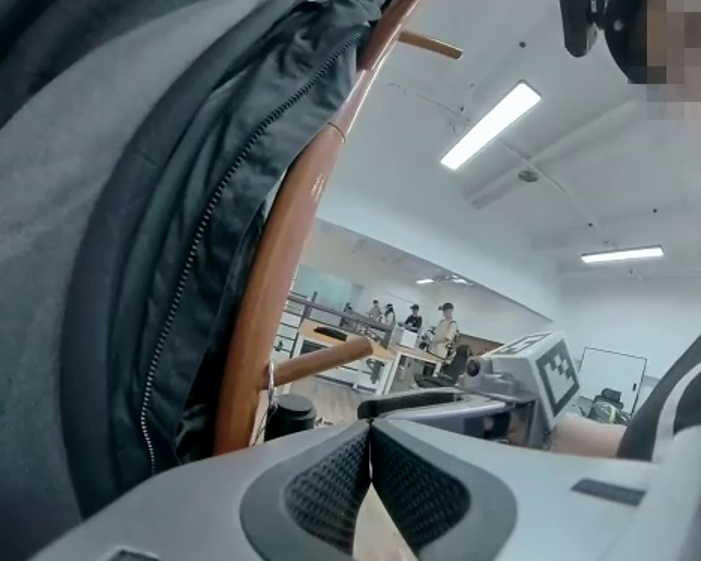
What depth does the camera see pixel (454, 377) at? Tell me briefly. In camera coordinates, pixel (454, 377) has a depth of 2.958 metres.
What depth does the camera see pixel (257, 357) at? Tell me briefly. In camera coordinates, pixel (257, 357) has a depth of 0.146 metres.
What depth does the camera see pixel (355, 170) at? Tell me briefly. In camera coordinates, pixel (355, 170) has a depth of 3.216 metres.
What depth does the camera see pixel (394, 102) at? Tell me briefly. In camera coordinates, pixel (394, 102) has a depth of 2.348 metres.
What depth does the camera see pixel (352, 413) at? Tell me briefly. In camera coordinates, pixel (352, 413) has a depth of 2.194 metres.
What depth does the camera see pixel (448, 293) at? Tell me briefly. In camera coordinates, pixel (448, 293) has a depth of 4.287 metres.
